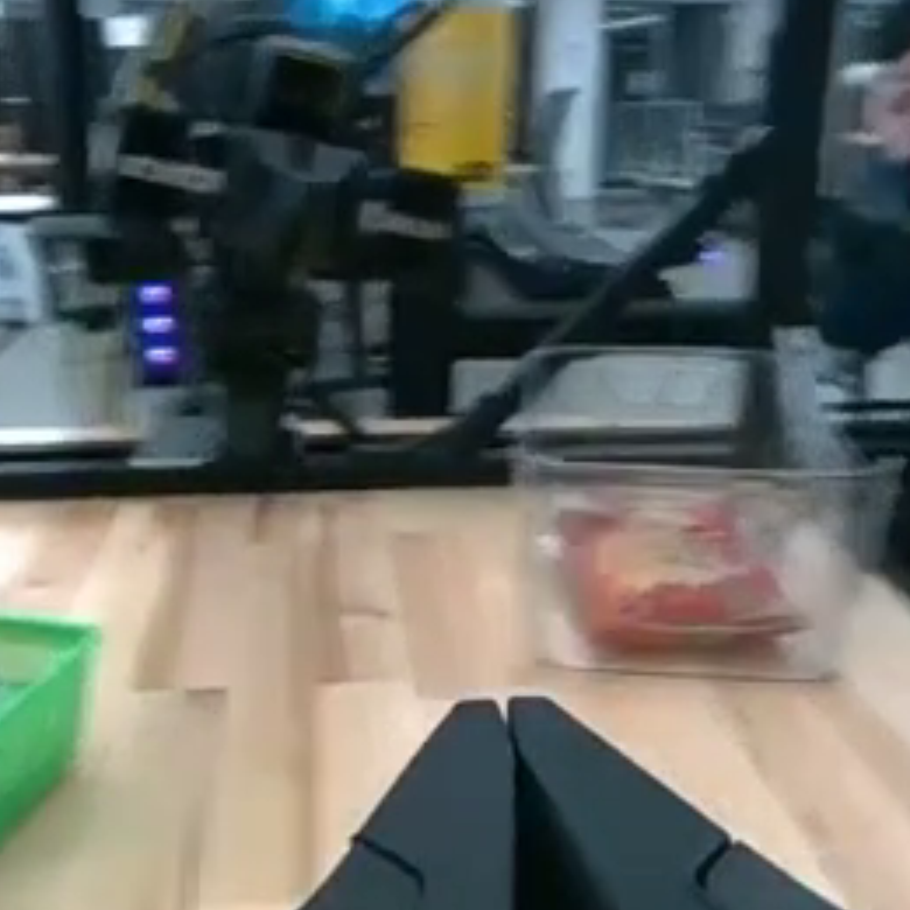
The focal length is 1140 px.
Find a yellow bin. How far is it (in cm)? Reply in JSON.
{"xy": [453, 89], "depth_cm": 108.2}
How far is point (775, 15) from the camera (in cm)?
70.0
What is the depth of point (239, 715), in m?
0.504
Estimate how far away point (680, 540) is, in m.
0.508
